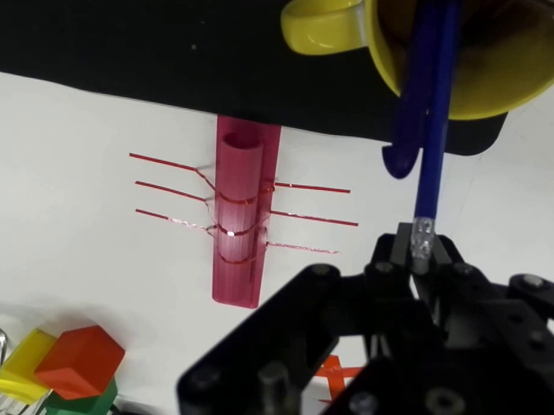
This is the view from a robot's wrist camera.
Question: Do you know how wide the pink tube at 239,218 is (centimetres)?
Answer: Best guess: 4.3 cm.

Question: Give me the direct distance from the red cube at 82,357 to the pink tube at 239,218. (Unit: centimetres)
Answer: Roughly 25.1 cm in a straight line.

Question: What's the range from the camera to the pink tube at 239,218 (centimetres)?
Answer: It's 29.7 cm away.

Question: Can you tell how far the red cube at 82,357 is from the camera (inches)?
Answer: Around 15.8 in.

